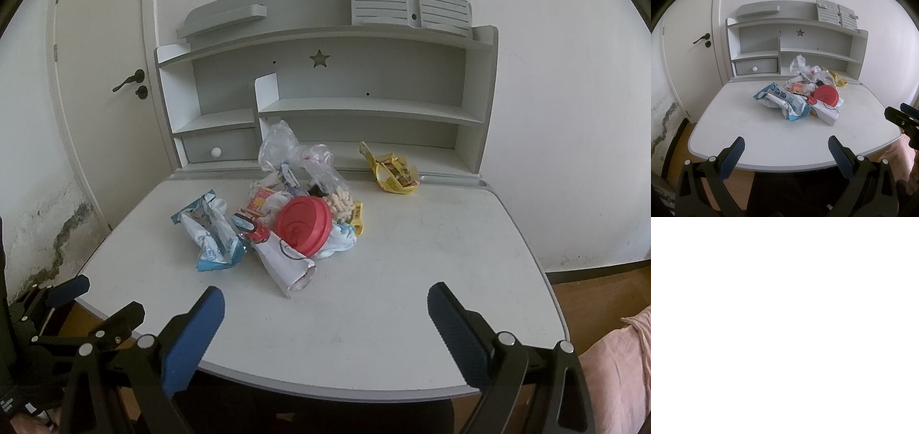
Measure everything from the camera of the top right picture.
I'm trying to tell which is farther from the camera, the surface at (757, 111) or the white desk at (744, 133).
surface at (757, 111)
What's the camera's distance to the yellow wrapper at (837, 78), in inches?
15.8
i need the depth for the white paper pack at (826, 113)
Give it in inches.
10.2
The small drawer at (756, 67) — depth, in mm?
487
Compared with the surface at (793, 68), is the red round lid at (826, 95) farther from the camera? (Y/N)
N
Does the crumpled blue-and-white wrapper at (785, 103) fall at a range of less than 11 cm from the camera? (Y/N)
N
